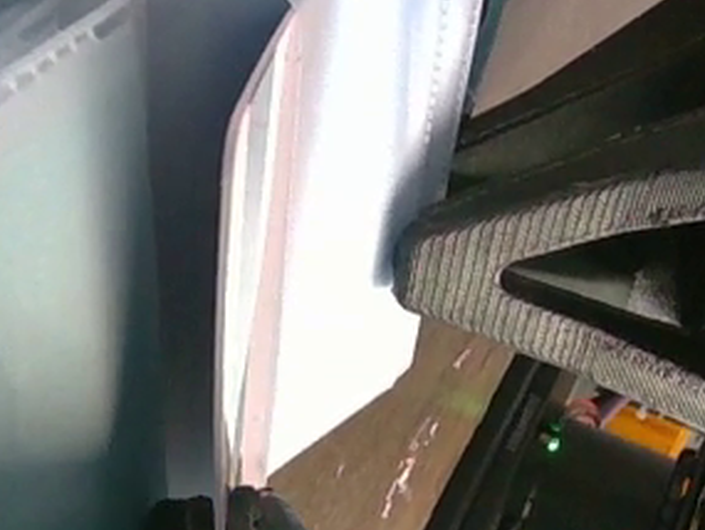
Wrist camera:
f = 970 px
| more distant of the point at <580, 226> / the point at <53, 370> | the point at <580, 226> |
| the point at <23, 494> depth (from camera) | 7.7 cm |
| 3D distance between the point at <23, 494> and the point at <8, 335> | 1.5 cm |
